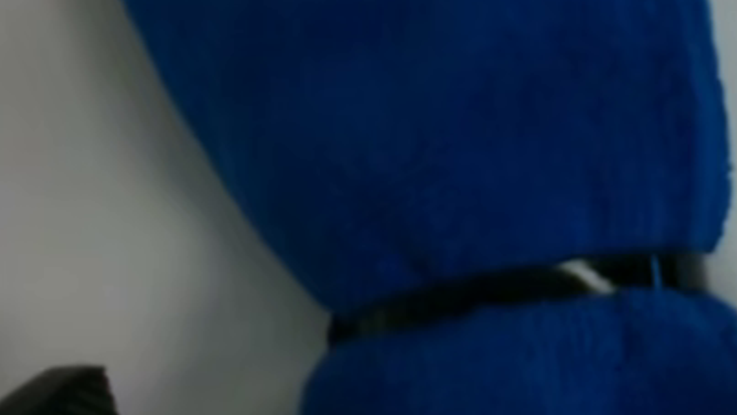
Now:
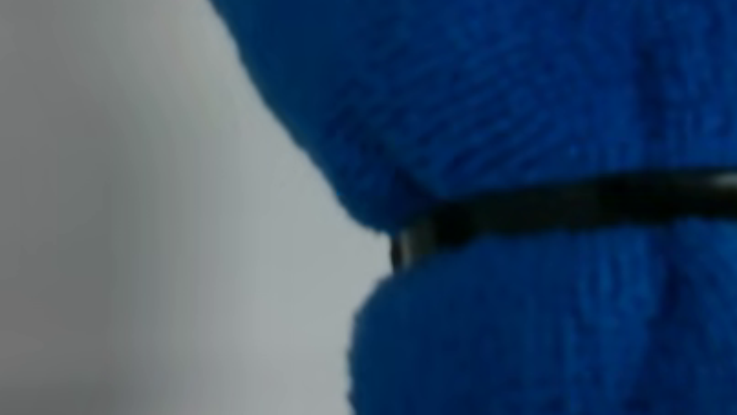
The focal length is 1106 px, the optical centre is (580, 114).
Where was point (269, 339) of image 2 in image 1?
out of view
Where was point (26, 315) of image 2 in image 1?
out of view
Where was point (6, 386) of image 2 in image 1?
out of view
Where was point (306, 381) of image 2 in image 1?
out of view
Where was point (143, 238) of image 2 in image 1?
out of view
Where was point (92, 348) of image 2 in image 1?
out of view
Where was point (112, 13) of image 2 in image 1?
out of view
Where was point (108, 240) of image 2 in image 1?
out of view
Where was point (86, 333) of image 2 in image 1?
out of view
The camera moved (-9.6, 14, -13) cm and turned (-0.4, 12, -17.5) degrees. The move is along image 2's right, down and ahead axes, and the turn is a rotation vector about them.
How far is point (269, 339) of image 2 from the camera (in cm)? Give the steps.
In image 1: out of view, so can't triangulate
Estimated depth: about 22.1 cm
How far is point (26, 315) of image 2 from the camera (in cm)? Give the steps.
In image 1: out of view, so can't triangulate
Estimated depth: about 20.5 cm
